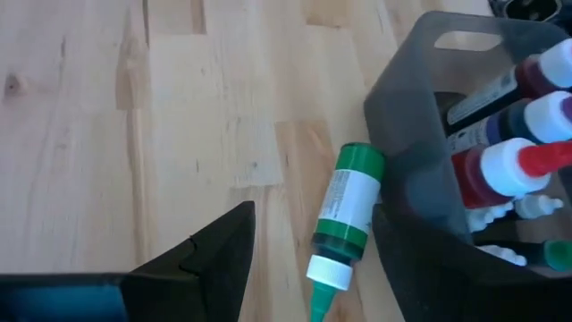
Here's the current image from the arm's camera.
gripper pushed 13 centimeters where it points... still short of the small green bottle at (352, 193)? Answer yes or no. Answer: no
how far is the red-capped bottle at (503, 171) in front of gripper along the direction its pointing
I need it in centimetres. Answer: The approach-axis offset between the TCP and the red-capped bottle at (503, 171) is 3.5 centimeters.
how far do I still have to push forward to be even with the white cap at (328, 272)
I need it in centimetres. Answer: Along the tool axis, the white cap at (328, 272) sits beyond the tool tip by 4.6 centimeters.
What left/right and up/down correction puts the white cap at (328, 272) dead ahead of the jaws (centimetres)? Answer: The sideways and vertical offset from the gripper's axis to the white cap at (328, 272) is 1.4 centimeters right and 6.7 centimeters down.
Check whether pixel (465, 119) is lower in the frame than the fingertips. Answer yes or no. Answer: No.
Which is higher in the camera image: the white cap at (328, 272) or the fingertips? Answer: The fingertips are higher in the camera image.
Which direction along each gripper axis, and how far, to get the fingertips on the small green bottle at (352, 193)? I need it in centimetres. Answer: In the gripper's frame, the offset from the fingertips to the small green bottle at (352, 193) is 3.1 centimeters right, 2.7 centimeters down and 7.5 centimeters forward.
